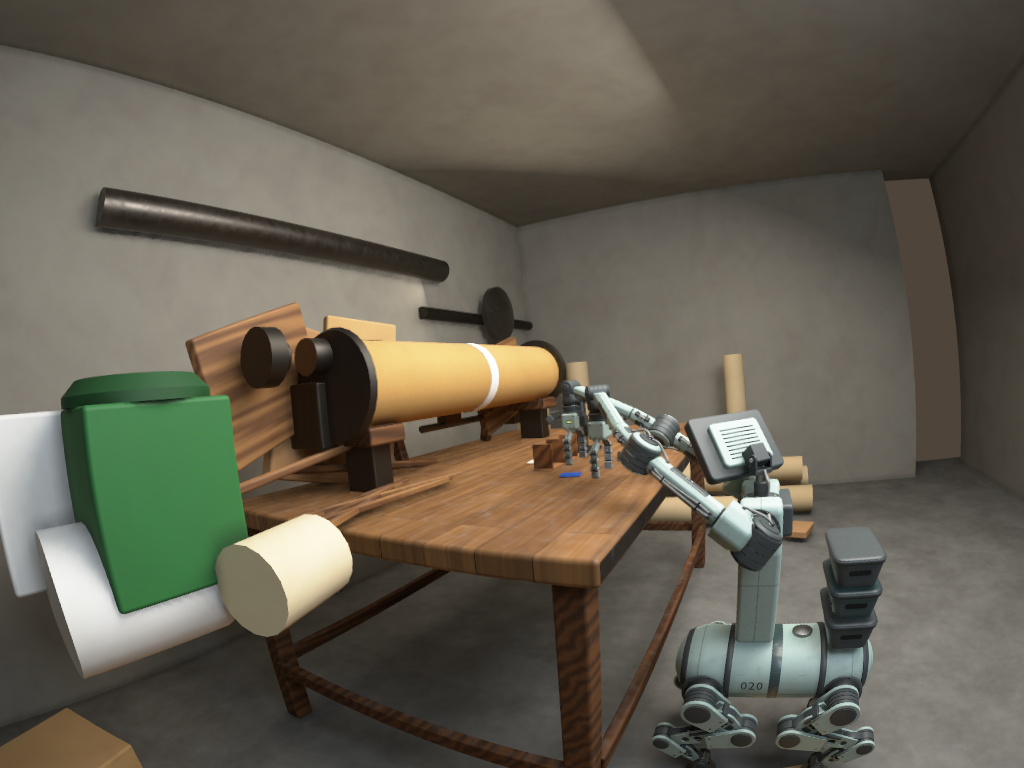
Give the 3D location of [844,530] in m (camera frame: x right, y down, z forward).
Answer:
(0.906, 0.399, 1.090)

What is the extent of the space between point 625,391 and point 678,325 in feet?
2.706

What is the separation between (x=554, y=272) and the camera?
5011mm

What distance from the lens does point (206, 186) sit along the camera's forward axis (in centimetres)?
205.7

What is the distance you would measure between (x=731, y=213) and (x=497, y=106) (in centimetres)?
260.3

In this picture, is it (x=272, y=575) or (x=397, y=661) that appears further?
(x=397, y=661)

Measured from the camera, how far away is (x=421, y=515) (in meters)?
1.238

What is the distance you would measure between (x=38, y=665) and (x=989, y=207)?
624.2cm

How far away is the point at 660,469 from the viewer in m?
1.080

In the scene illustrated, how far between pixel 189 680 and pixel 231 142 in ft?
8.862

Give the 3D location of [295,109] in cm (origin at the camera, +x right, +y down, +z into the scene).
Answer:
(-124.2, -157.4, 233.5)

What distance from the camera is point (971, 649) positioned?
3.636ft

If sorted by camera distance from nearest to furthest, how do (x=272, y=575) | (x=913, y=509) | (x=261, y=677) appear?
(x=272, y=575)
(x=261, y=677)
(x=913, y=509)

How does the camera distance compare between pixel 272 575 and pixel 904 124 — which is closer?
pixel 272 575

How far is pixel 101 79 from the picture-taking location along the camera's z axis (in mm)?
1430

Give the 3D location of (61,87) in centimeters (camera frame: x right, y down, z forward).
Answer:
(-203.0, -133.6, 125.4)

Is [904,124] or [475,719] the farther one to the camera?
[904,124]

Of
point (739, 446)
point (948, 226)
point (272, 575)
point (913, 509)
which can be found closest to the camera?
point (272, 575)

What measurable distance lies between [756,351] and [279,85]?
420.8 cm

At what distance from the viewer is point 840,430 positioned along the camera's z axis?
3.751 meters

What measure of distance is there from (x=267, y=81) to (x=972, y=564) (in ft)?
14.842

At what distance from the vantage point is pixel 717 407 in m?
4.303

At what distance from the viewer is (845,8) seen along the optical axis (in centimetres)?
149.8
